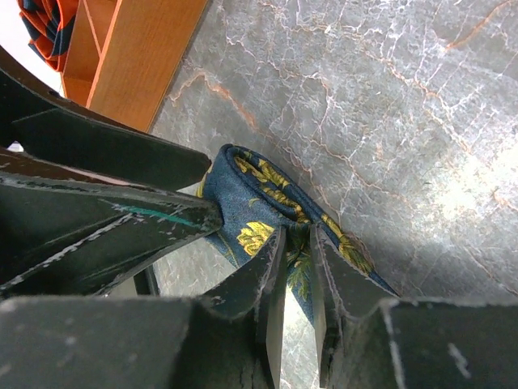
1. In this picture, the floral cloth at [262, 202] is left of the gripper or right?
From what I can see, left.
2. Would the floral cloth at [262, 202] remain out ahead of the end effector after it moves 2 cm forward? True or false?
False.
